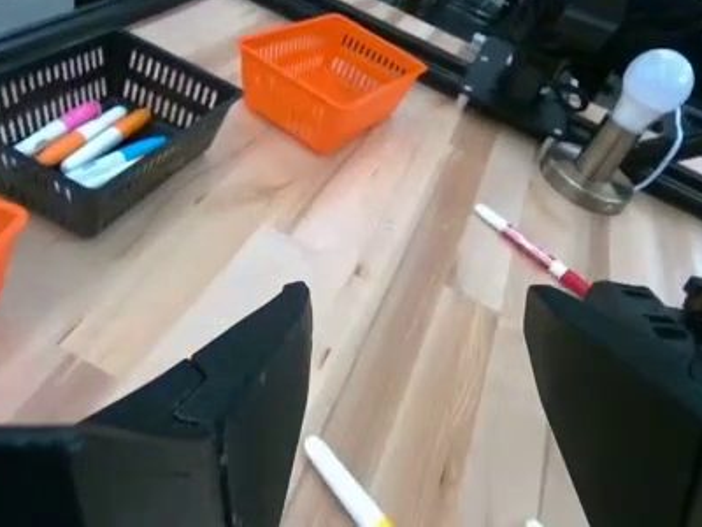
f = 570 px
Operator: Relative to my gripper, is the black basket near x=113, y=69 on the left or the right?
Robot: The black basket near x=113, y=69? left.
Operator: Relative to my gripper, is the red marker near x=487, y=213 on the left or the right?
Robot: The red marker near x=487, y=213? right.
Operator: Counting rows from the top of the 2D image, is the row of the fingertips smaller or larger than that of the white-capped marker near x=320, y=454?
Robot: The row number is smaller for the fingertips.
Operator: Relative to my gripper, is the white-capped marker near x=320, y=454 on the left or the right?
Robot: The white-capped marker near x=320, y=454? left.
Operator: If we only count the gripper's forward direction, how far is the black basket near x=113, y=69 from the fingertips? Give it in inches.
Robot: Approximately 13.1 inches.
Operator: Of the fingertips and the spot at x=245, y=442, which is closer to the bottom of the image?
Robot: The spot at x=245, y=442 is closer to the bottom edge than the fingertips.
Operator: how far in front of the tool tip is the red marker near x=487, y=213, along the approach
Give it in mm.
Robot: 359 millimetres.
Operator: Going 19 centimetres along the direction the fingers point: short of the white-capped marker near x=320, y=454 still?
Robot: No
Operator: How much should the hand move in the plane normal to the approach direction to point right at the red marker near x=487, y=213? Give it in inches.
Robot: The gripper should go 3.4 inches right and 4.2 inches down.
